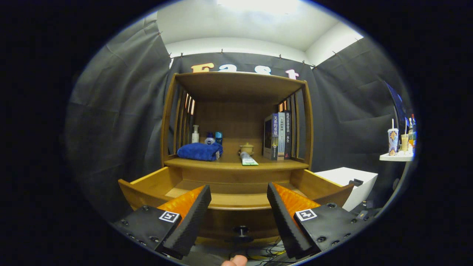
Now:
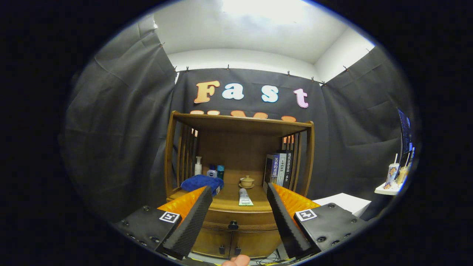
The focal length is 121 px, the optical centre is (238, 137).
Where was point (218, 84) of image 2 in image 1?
[212, 65]
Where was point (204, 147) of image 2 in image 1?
[201, 117]
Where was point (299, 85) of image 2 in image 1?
[291, 66]
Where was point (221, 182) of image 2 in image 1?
[221, 148]
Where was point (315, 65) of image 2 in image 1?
[306, 52]
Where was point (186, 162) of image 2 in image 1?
[183, 129]
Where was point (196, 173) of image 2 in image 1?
[194, 141]
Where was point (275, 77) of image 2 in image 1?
[268, 59]
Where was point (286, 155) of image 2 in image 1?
[284, 114]
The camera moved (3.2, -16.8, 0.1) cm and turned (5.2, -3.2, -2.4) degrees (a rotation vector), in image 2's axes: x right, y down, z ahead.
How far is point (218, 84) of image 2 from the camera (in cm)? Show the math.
In image 1: (212, 65)
Lens distortion: too large to triangulate
Depth by eye: about 133.9 cm
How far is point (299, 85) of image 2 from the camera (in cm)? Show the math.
In image 1: (291, 66)
Lens distortion: too large to triangulate
Depth by eye: about 131.4 cm
